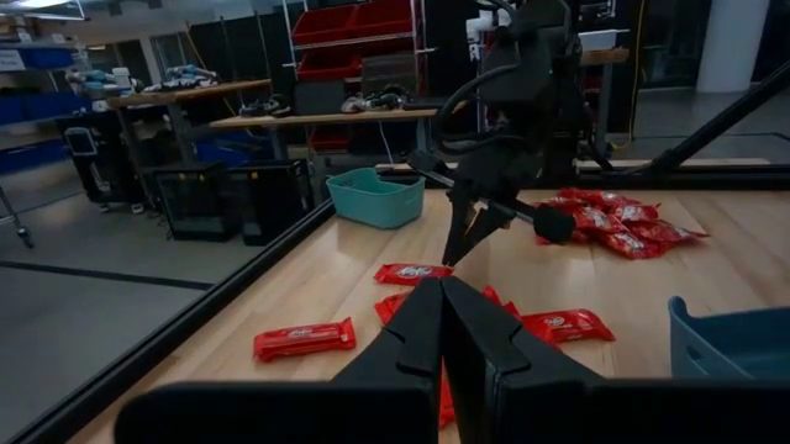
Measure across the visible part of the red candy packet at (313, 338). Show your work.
Actual size ≈ 8.9 cm
Opposite edges: (253, 349), (353, 332)
Size in pixels = sqrt((353 - 253)^2 + (349 - 332)^2) = 101 px
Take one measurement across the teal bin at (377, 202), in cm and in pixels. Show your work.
Actual size ≈ 15.9 cm
Opposite edges: (328, 188), (421, 207)
Size in pixels = sqrt((421 - 328)^2 + (207 - 188)^2) = 95 px
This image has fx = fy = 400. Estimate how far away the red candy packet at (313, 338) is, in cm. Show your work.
Distance = focal length * actual size / size in pixels = 400 * 8.9 / 101 = 35.2 cm
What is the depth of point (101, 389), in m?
0.319
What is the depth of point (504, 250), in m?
0.498
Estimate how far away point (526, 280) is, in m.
0.430
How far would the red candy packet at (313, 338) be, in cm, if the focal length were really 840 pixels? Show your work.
Distance = focal length * actual size / size in pixels = 840 * 8.9 / 101 = 74.0 cm
